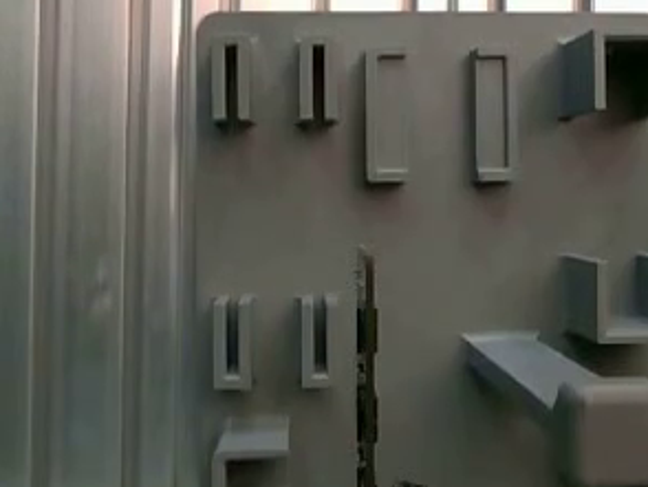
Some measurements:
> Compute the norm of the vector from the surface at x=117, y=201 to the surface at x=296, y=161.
Approximately 8.0 cm
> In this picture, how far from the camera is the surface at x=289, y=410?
Approximately 38.3 cm
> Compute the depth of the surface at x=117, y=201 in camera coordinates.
Approximately 38.0 cm
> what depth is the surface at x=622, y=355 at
Approximately 38.8 cm
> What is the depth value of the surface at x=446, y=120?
Approximately 37.7 cm
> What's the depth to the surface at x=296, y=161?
Approximately 37.6 cm
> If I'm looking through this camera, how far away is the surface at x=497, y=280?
Approximately 38.3 cm
